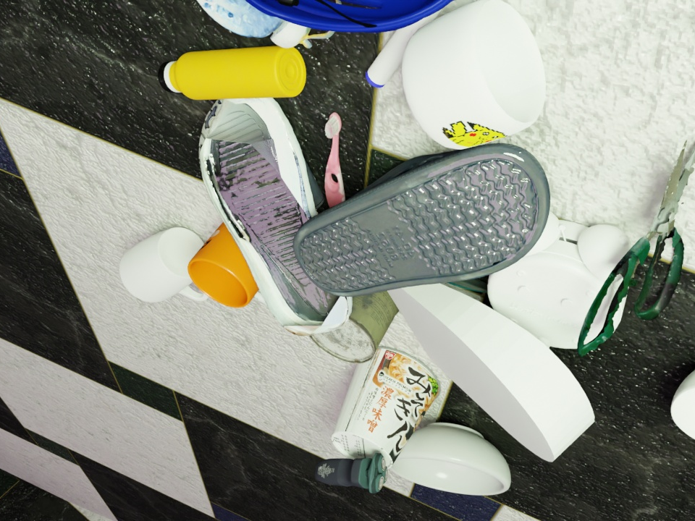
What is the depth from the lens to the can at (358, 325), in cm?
77.8
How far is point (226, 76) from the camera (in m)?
0.577
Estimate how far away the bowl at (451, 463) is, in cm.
93.9
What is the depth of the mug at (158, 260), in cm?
86.1
